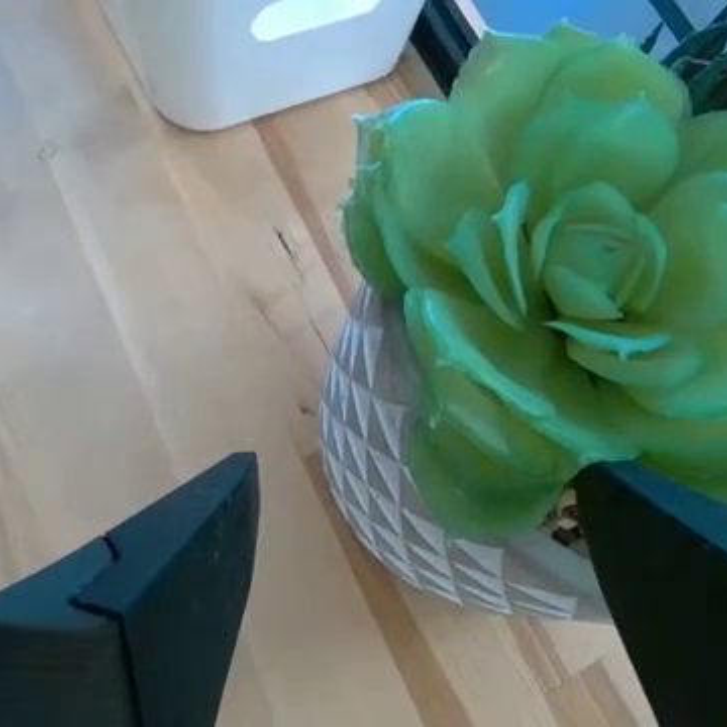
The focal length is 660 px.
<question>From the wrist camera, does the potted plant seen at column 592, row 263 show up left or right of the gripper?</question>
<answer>Right, as far as I can tell.</answer>
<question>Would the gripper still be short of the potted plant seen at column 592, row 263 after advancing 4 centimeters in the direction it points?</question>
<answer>No.</answer>
